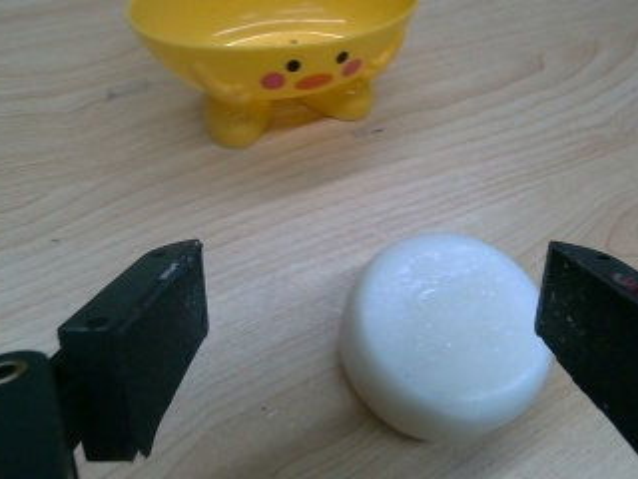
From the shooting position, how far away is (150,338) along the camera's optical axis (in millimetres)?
72

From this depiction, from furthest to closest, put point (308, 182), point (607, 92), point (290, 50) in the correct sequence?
point (607, 92) → point (308, 182) → point (290, 50)

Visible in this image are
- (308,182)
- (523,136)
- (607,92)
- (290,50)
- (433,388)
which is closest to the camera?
(433,388)

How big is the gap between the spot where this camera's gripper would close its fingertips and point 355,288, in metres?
0.027

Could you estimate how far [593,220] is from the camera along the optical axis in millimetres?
202

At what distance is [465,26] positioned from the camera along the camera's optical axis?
0.284 metres

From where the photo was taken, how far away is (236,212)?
189mm

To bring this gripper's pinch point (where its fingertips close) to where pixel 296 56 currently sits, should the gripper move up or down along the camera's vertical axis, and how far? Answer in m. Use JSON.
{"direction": "up", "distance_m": 0.078}

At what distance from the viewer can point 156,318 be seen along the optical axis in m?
0.074

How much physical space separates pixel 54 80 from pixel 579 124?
283mm

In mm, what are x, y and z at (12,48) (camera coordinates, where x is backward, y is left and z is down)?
(-236, 164, -102)

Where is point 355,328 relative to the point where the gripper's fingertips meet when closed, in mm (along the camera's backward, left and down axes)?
(-20, 1, 20)

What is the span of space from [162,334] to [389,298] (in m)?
0.076

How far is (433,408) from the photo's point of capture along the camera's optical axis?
121 millimetres

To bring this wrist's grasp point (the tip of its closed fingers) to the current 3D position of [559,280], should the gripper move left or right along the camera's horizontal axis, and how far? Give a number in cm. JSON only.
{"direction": "right", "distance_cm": 3.6}

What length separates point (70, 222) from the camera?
0.180 m

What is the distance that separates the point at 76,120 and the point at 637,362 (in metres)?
0.234

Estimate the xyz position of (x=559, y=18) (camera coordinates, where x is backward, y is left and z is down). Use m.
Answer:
(-0.300, -0.170, -0.156)

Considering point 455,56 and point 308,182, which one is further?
point 455,56

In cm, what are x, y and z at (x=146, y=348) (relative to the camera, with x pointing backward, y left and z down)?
(-7.1, 2.8, 1.8)

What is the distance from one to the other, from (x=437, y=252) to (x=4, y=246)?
0.165 metres

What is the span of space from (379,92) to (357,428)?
0.174 metres

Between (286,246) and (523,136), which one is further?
(523,136)

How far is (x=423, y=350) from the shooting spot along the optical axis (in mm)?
126

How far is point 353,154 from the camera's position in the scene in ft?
0.699

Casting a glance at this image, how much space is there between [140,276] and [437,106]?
0.202 m
